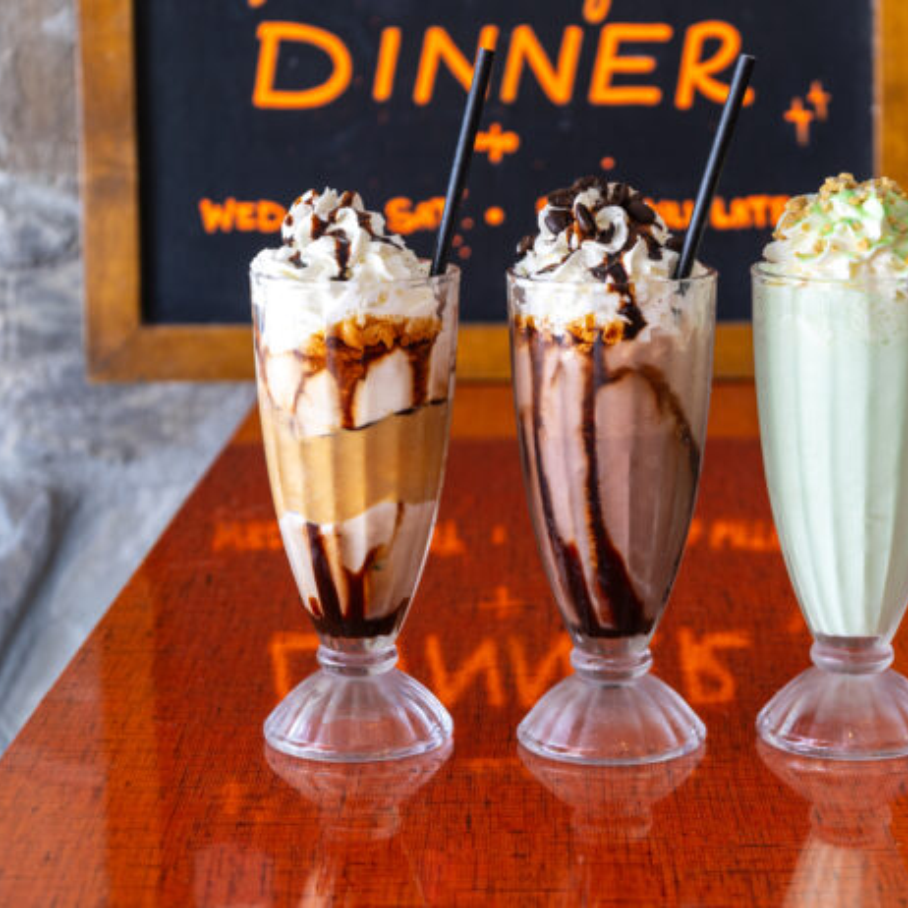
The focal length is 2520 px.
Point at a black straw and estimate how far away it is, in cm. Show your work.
Position in the image: (462, 160)
Endpoints: (435, 276), (486, 48)
Span in the image = sqrt((486 - 435)**2 + (276 - 48)**2) = 234 px
True span ~ 9.8 cm
Distance from the camera = focal length * true span / span in the image = 2520 * 9.8 / 234 = 105.5 cm
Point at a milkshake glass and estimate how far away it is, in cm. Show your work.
Position in the image: (610, 460)
Endpoints: (606, 185), (614, 763)
Span in the image = sqrt((614 - 606)**2 + (763 - 185)**2) = 578 px
True span ~ 24.0 cm
Distance from the camera = focal length * true span / span in the image = 2520 * 24.0 / 578 = 104.6 cm
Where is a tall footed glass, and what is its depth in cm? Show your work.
Position in the image: (354, 496)
Endpoints: (354, 283), (358, 759)
Span in the image = sqrt((358 - 354)**2 + (759 - 283)**2) = 476 px
True span ~ 20.0 cm
Distance from the camera = focal length * true span / span in the image = 2520 * 20.0 / 476 = 105.9 cm
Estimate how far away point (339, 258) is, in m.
1.05
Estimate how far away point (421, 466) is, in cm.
106.9
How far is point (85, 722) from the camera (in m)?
1.09
